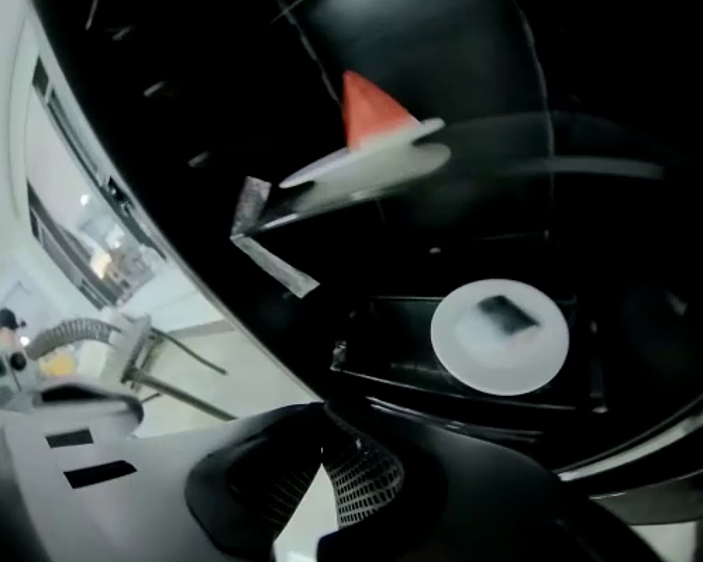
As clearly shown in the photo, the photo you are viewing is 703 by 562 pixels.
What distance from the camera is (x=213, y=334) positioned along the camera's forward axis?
942mm

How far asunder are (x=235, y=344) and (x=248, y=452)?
916 mm

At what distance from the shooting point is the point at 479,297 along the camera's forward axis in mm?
235

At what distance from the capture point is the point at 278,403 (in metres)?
0.53

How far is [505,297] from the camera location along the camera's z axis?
0.723ft

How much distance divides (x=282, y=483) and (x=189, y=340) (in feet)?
4.49

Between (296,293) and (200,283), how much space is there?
0.07 meters

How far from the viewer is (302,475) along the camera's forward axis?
0.08 metres

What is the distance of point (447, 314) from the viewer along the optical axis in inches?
9.41

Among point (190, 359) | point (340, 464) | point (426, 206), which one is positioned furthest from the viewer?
point (190, 359)

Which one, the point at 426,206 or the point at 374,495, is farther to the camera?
the point at 426,206

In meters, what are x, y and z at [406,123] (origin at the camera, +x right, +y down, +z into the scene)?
(0.039, -0.105, 0.128)

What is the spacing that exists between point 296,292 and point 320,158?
0.520 feet

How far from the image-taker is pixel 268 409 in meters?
0.52

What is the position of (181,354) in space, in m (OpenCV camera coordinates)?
(-0.982, 0.414, 0.963)

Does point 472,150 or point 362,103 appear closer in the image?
point 362,103

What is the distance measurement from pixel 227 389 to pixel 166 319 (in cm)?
76.8

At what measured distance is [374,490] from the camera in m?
0.06

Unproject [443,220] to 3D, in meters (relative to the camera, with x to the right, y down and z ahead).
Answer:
(0.153, -0.102, 0.348)

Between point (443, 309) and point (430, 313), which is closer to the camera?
point (443, 309)

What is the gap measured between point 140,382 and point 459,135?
604 millimetres

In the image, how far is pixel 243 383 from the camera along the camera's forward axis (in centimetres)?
63.3

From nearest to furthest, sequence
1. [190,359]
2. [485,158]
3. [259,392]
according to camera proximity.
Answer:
1. [485,158]
2. [259,392]
3. [190,359]
